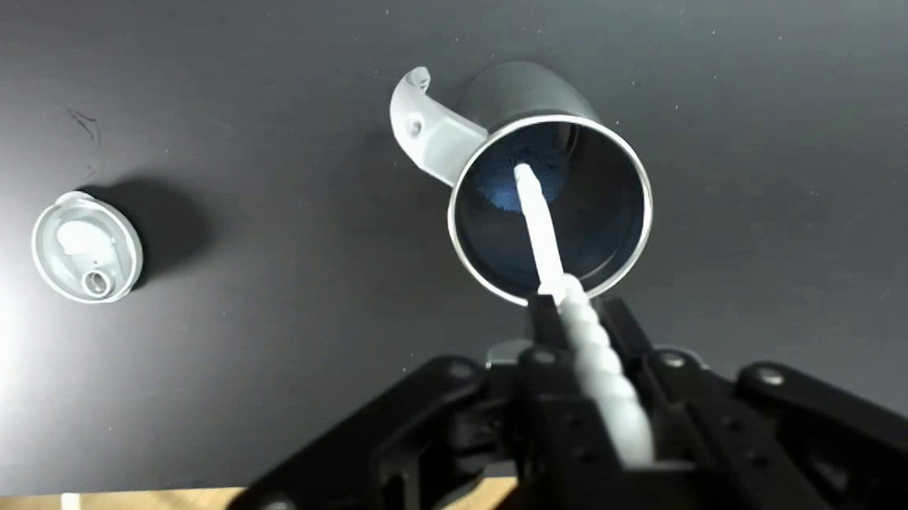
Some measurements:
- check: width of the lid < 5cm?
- Nope
